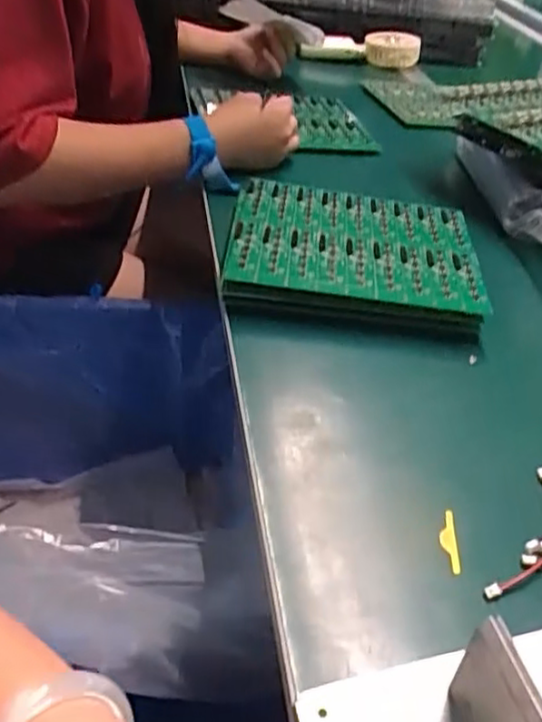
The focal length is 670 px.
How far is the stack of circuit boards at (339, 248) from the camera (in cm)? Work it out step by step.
Edges: (224, 252), (488, 294)
Actual size ≈ 22.4 cm
Size in the image = √((488 - 224)² + (294 - 252)²) = 267 px
Distance = focal length × actual size / size in the image = 670 × 22.4 / 267 = 56.2 cm
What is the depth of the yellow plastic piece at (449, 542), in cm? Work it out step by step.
Edges: (447, 509), (456, 575)
Actual size ≈ 3.6 cm
Size in the image = √((456 - 447)² + (575 - 509)²) = 67 px
Distance = focal length × actual size / size in the image = 670 × 3.6 / 67 = 36.0 cm
